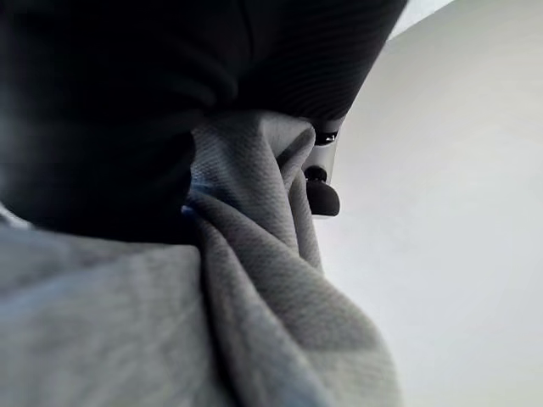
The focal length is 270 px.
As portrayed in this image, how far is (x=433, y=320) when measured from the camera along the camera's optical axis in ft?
1.62

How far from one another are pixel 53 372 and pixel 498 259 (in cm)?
60.1

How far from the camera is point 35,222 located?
0.204 feet

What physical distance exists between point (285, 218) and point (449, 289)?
1.788ft

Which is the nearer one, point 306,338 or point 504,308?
point 306,338

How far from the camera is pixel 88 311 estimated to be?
59 mm

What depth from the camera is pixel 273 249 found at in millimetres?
69

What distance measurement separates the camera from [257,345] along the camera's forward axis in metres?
0.06

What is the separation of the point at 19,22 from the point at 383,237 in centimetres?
59.9

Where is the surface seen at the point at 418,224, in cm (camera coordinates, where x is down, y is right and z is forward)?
(1.5, 31.1, 52.2)

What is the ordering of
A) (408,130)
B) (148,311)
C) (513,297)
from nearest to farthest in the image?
(148,311) < (513,297) < (408,130)

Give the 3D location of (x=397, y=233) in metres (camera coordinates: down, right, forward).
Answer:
(0.035, 0.280, 0.542)

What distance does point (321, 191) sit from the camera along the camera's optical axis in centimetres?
15.8

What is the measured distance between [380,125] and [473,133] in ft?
0.54

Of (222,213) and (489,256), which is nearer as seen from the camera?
(222,213)

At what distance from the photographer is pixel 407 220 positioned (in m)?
0.53

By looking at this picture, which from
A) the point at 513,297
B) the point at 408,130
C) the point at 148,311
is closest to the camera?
the point at 148,311

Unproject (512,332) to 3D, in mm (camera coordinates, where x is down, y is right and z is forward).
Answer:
(190, 412, 431)

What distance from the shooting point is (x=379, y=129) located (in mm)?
582

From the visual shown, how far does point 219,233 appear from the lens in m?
0.07

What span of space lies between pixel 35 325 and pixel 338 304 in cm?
6.5

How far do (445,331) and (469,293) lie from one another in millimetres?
81

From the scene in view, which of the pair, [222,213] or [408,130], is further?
[408,130]
